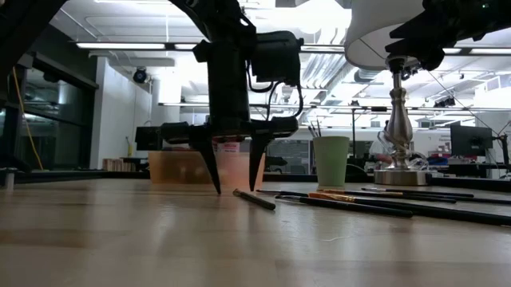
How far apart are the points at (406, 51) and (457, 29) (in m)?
0.08
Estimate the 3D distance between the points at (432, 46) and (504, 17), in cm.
9.6
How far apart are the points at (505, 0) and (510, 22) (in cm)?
3.7
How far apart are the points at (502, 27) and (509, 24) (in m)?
0.008
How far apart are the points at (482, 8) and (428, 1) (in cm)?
9.2
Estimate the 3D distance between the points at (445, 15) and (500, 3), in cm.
9.3
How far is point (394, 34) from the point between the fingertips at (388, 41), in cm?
2.3
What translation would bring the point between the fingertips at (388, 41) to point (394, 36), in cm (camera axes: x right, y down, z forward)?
-0.1, 0.0, -2.4
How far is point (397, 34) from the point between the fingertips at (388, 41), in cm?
2.5
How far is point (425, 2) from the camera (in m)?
0.48
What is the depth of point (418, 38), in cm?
47.6
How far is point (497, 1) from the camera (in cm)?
40.4
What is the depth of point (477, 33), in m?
0.43
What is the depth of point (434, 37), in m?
0.46
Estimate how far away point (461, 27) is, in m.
0.41
